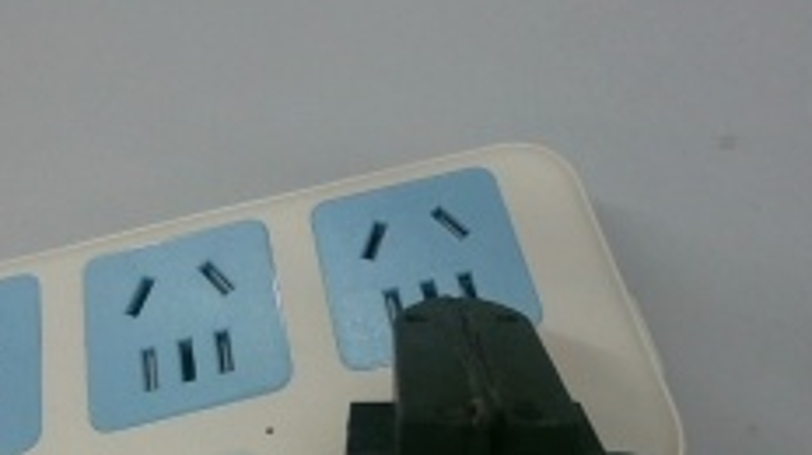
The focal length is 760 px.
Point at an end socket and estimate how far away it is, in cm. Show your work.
Position in the image: (418, 267)
Edge pixels: (327, 290), (517, 243)
Size in the image = sqrt((517 - 327)^2 + (290 - 243)^2) = 196 px
Actual size: about 3.4 cm
Distance from the camera = focal length * actual size / size in the image = 760 * 3.4 / 196 = 13.2 cm
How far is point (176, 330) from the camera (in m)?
0.129
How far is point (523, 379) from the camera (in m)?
0.081
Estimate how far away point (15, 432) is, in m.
0.123
